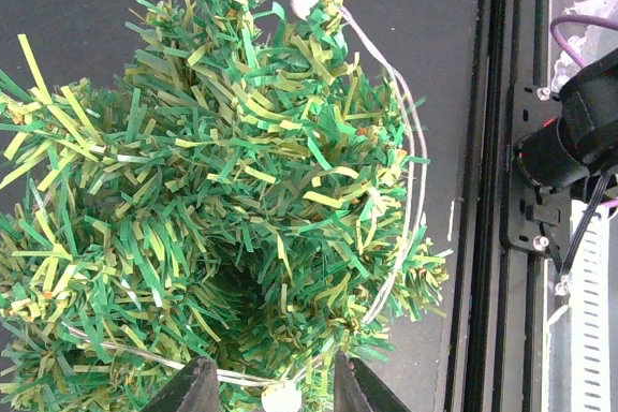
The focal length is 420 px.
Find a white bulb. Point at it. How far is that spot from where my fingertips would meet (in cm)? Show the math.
Where the fingertips would meet: pixel (278, 379), depth ≈ 9.6 cm
White bulb: pixel (282, 399), depth ≈ 15.6 cm
Ahead = object depth - fingertip depth = 15.6 - 9.6 = 6.0 cm
Right of the fingertips ≈ 0.2 cm
Down from the fingertips ≈ 2.8 cm
Straight-line distance = √(ahead² + right² + down²) = √(6.0² + 0.2² + 2.8²) = 6.6 cm
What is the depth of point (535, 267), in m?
0.42
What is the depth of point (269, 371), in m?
0.15
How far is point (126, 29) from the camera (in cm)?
42.7
